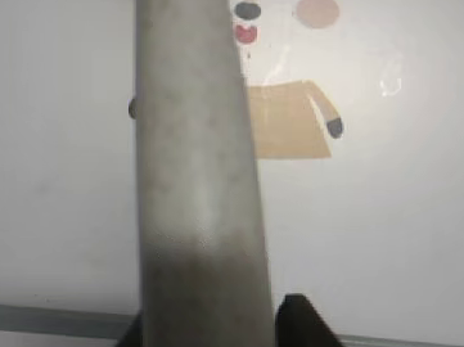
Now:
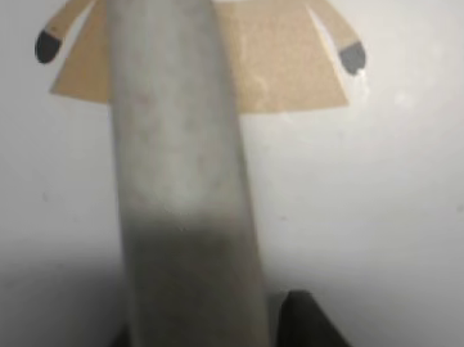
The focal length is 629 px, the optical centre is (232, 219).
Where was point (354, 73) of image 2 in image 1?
[335, 137]
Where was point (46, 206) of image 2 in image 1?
[123, 213]
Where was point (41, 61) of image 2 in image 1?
[132, 116]
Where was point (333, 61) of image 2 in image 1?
[322, 128]
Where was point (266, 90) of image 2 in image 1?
[277, 144]
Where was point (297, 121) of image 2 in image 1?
[297, 166]
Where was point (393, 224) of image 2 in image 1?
[356, 236]
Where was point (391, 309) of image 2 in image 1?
[352, 292]
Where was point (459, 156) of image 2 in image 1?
[399, 194]
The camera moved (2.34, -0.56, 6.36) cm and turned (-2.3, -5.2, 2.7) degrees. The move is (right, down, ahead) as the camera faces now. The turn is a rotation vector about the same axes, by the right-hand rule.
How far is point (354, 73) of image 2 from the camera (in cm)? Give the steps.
In image 1: (335, 137)
Lens distortion: small
Without the rotation = (335, 137) rotated by (2.3, 5.2, -2.7) degrees = (391, 103)
Disparity in x = 391 - 354 = 37 px
Pixels from centre = 391 - 232 = 159 px
Depth = (focal length * move right - pixels from centre * move ahead) / disparity = (629 * 2.34 - 159 * 6.36) / 37 = (1471.86 - 1011.24) / 37 = 460.62 / 37 = 12.4 cm
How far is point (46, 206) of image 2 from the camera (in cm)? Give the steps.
In image 1: (123, 213)
Lens distortion: small
Without the rotation = (123, 213) rotated by (2.3, 5.2, -2.7) degrees = (180, 192)
Disparity in x = 180 - 46 = 134 px
Pixels from centre = 180 - 232 = -52 px
Depth = (focal length * move right - pixels from centre * move ahead) / disparity = (629 * 2.34 - (-52) * 6.36) / 134 = (1471.86 - (-330.72)) / 134 = 1802.58 / 134 = 13.5 cm
